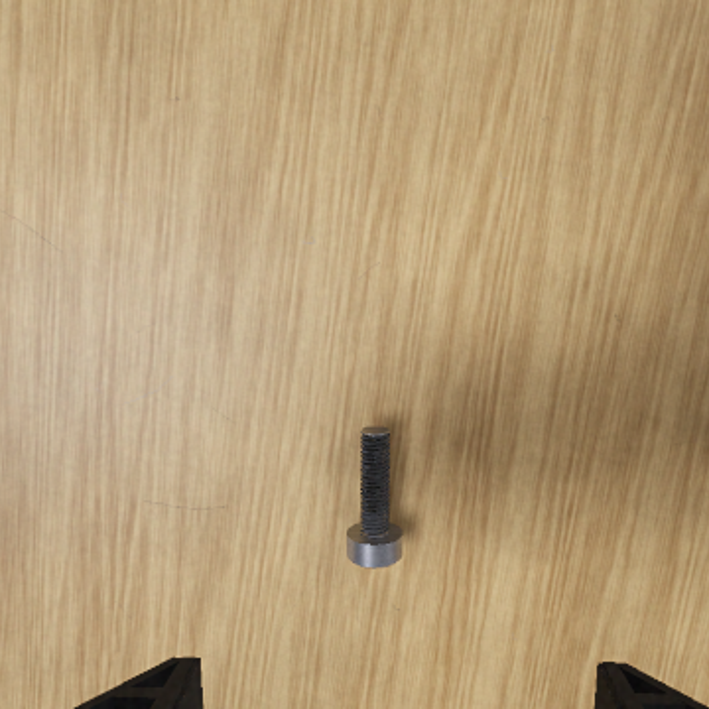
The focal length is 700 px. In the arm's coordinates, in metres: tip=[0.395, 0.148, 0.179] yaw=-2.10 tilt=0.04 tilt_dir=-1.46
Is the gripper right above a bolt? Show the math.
Bolt: at (375, 528)
Spot straight below the gripper: (390, 499)
Gap right in the image ≈ -0.004 m
Gap up in the image ≈ -0.003 m
Image right, in the arm's axes = (cos(yaw), sin(yaw)) = (cos(-2.10), sin(-2.10)) = (-0.505, -0.863)
Image up, in the arm's axes = (-sin(yaw), cos(yaw)) = (0.863, -0.505)
Move = gap right × image right + gap up × image up = -0.004 × (-0.505, -0.863) + (-0.003) × (0.863, -0.505) = (-0.001, 0.005) m
New position = tip + move = (0.395, 0.148) + (-0.001, 0.005) = (0.394, 0.153) m
Distance to move = √((-0.001)² + 0.005²) = 0.005 m
Lined up (within 0.02 m)? 0.005 < 0.02, so yes
